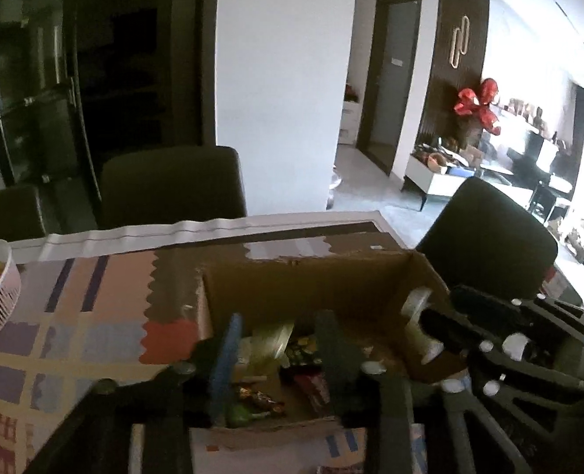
**Question:** the depth at the point at (370, 124) (metres)? Tell me briefly.
**Answer:** Maybe 3.20 meters.

**Question:** What is the depth value of the point at (456, 66) (metres)? Tell me briefly.
**Answer:** Close to 1.70 meters.

**Question:** I'm wondering how far the point at (370, 124) is from the point at (456, 66). Measure in metres. Tell me briefly.
**Answer:** I get 1.56 meters.

**Question:** Depth reading at the point at (219, 462) (metres)? Tell me briefly.
**Answer:** About 0.21 meters.

**Question:** Which is closer: the point at (232, 145), the point at (318, 188)? Tell me briefly.
**Answer:** I'd say the point at (232, 145).

**Question:** Determine the distance from the point at (484, 157) to the point at (232, 145). Measure in metres. Tell me briefly.
**Answer:** 2.65 meters or so.

**Question:** I'm checking: the point at (289, 123) further than 2 meters from the camera? Reply YES or NO.
**Answer:** NO.

**Question:** Distance of the point at (484, 157) from the lens (metres)? Tell me briefly.
**Answer:** About 2.30 meters from the camera.

